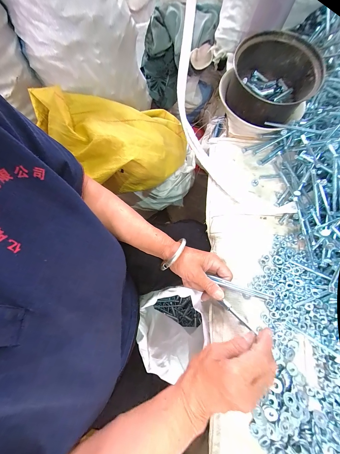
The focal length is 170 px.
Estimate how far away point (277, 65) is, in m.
0.33
